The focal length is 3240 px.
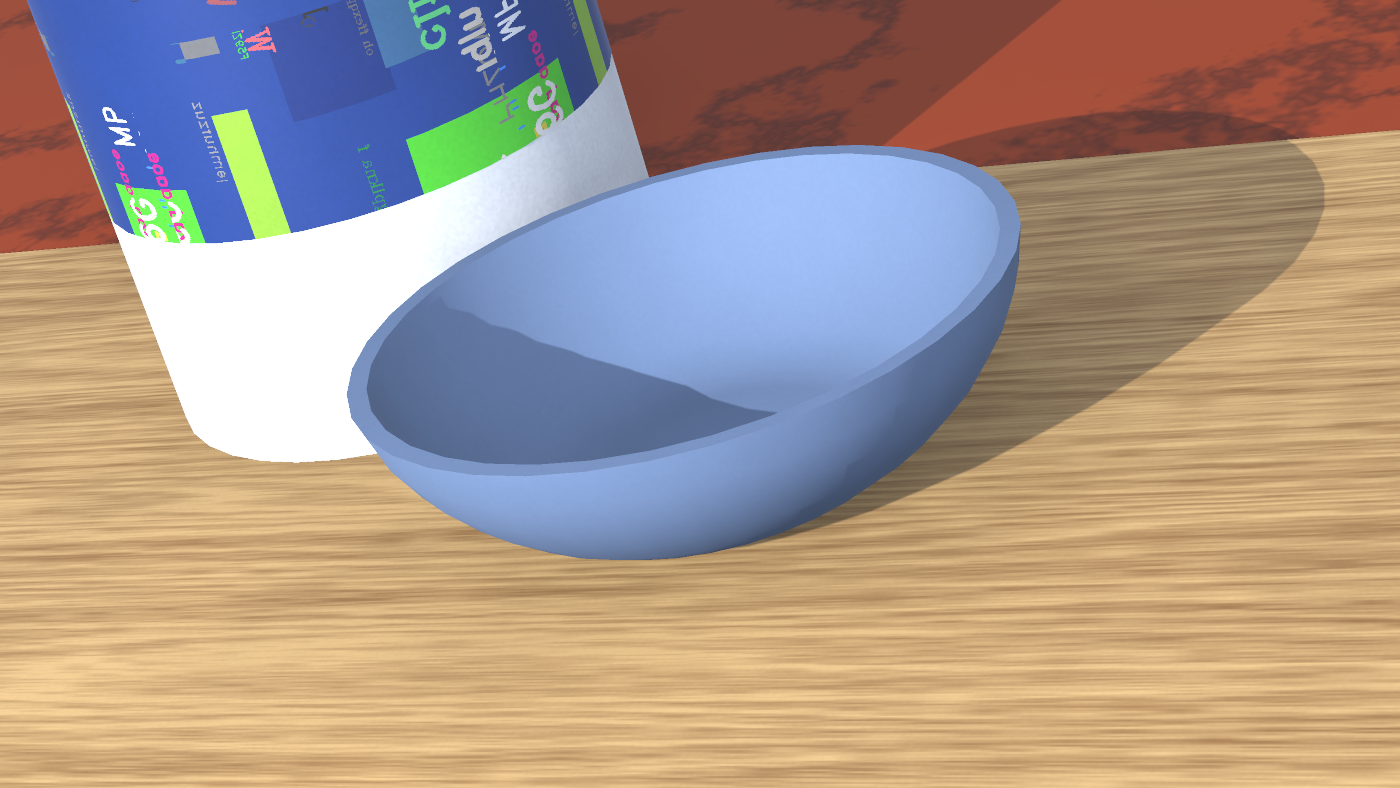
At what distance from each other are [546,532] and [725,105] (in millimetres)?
200

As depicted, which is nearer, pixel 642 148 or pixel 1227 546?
pixel 1227 546

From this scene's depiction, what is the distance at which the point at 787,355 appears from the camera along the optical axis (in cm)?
49.9

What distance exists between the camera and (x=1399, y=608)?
398 mm

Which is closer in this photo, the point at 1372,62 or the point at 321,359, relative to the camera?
the point at 321,359

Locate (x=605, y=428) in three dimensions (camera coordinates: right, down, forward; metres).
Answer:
(-0.014, 0.005, 0.495)

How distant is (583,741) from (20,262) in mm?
265

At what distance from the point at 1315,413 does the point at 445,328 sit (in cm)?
13.3

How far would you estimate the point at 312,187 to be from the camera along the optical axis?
0.499 meters

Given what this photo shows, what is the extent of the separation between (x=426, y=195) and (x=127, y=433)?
85 millimetres

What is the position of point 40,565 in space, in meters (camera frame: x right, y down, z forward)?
(-0.105, 0.027, 0.516)

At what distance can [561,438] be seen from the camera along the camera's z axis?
49.3 centimetres

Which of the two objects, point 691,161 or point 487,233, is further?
point 691,161

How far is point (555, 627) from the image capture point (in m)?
0.452

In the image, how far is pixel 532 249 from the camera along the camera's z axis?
1.660 ft

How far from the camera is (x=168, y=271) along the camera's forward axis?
519 mm

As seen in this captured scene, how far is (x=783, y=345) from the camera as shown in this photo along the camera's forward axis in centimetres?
50.1
